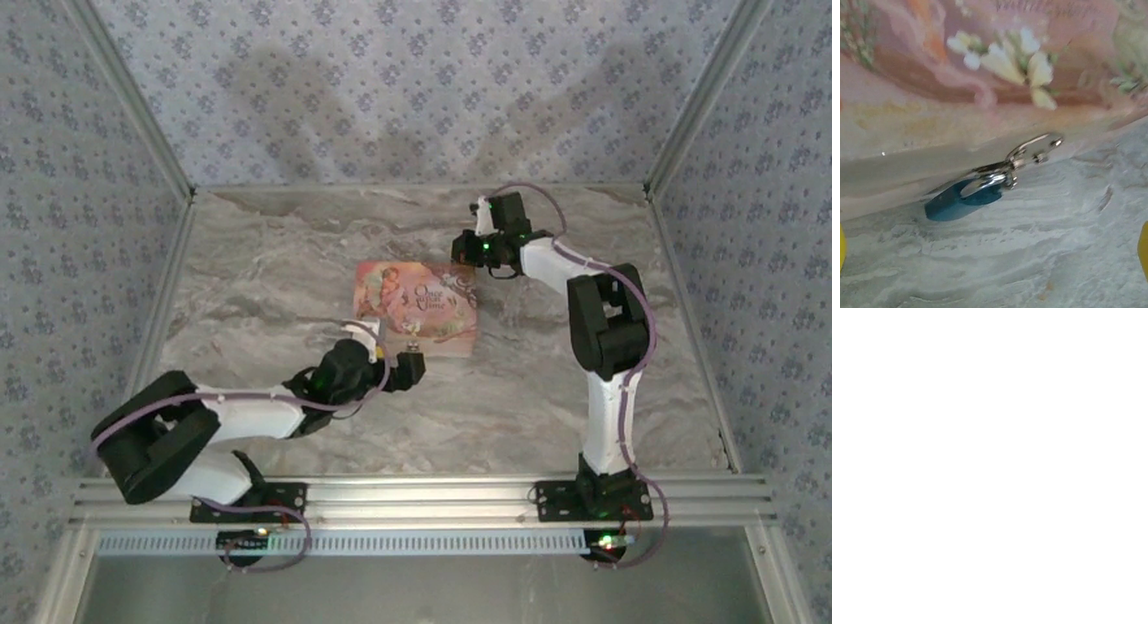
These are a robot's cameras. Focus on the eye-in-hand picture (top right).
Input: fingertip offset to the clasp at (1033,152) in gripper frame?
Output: Right: 2 centimeters, up: 2 centimeters, forward: 3 centimeters
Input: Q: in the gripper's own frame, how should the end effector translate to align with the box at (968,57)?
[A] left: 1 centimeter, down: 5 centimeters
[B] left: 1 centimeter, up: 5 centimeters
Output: [B] left: 1 centimeter, up: 5 centimeters
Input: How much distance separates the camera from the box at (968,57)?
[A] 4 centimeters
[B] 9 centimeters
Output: [B] 9 centimeters
